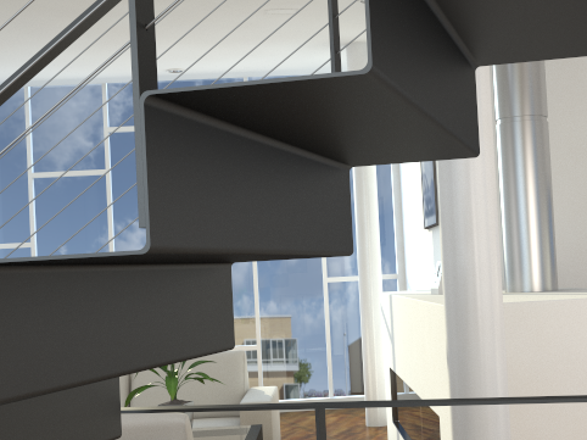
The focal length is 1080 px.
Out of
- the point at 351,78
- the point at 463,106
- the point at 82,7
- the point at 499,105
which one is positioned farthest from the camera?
the point at 82,7

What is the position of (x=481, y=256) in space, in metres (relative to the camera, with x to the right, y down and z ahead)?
(0.46, 0.09, 2.62)

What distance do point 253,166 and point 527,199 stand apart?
3.05 metres

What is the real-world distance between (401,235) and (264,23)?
7.13ft

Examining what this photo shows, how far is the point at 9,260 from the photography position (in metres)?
1.19

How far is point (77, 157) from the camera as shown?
783cm

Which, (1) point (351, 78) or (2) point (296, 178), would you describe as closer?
(1) point (351, 78)

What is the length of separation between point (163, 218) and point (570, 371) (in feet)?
7.88

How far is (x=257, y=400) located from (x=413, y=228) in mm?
2029

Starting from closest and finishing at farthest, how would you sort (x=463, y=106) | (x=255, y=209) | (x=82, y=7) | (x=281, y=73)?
(x=255, y=209) → (x=463, y=106) → (x=82, y=7) → (x=281, y=73)

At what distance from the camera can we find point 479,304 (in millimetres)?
2613

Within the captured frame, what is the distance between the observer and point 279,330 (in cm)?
776

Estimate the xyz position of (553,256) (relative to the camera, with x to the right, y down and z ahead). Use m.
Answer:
(1.07, 0.15, 4.39)

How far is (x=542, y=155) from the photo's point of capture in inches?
173

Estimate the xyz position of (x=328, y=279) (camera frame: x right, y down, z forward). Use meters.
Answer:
(0.25, 0.43, 7.74)

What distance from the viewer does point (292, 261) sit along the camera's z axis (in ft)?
25.5

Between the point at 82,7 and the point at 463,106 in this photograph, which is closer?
the point at 463,106

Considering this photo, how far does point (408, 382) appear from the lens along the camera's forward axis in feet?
15.3

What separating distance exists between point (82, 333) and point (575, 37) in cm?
91

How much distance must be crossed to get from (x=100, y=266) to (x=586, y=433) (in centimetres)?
219

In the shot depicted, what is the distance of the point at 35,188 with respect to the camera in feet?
25.6

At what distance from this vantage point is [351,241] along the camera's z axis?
2.01m
